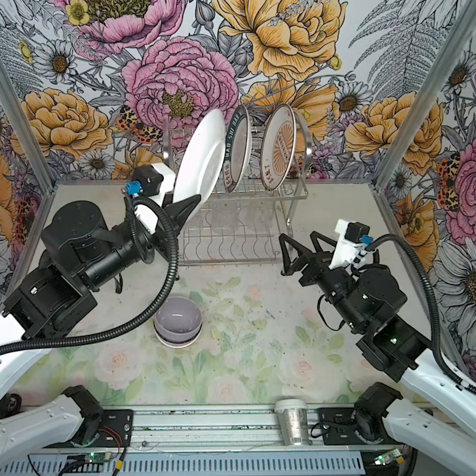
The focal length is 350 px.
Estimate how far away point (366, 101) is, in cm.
105.6
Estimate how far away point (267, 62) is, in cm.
96.7
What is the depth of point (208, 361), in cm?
85.0
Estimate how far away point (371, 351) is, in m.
0.550
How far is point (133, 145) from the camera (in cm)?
117.1
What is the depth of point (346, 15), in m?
0.877
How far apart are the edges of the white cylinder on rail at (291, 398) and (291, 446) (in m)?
0.085
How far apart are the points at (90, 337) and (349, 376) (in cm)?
70.3
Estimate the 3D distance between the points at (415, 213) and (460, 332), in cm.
36.5
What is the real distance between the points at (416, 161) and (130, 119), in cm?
90.6
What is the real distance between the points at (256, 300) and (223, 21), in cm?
73.7
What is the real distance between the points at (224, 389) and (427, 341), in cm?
45.1
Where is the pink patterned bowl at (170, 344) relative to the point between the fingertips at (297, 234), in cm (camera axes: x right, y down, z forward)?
-26.9, 26.0, 9.3
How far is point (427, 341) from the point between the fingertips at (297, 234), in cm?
27.9
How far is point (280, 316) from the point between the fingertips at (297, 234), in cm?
31.2
